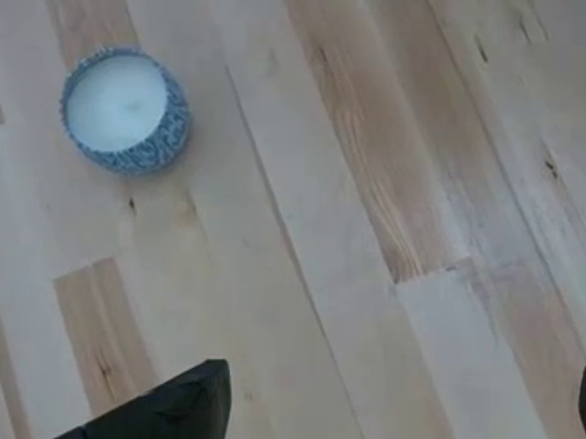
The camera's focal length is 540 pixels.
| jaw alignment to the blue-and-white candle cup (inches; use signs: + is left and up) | 5.2, 1.8 |
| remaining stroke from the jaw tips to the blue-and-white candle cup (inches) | 7.8 |
